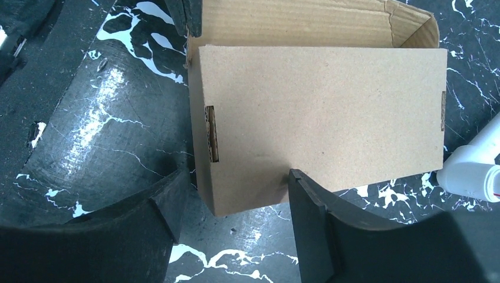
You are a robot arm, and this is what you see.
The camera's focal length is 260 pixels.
Query: Relative to the gripper, how far over to the left or right is the brown cardboard paper box at pixel (315, 106) (centimetres)?
Result: right 4.7
Query: Depth estimate for the brown cardboard paper box at pixel (315, 106), please. (in centimetres) Digits only.
Result: 15.1
